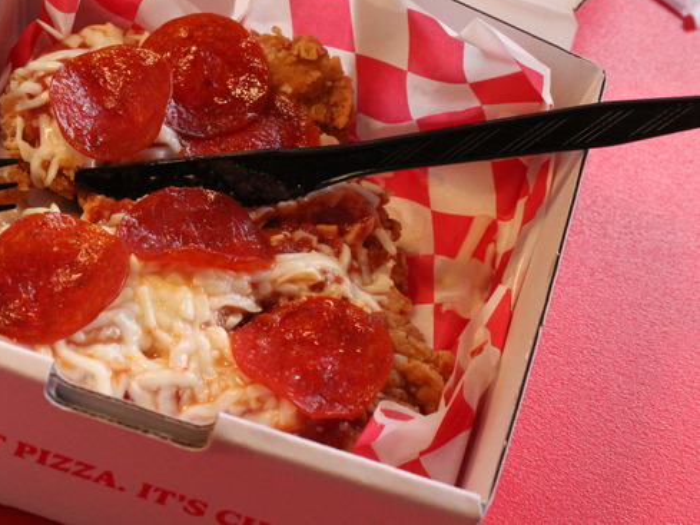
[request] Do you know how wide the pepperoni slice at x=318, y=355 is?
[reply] About 4.2 centimetres
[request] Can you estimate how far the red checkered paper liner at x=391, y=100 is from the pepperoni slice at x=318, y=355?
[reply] About 11.9 centimetres
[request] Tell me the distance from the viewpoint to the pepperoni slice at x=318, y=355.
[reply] About 39.5 centimetres
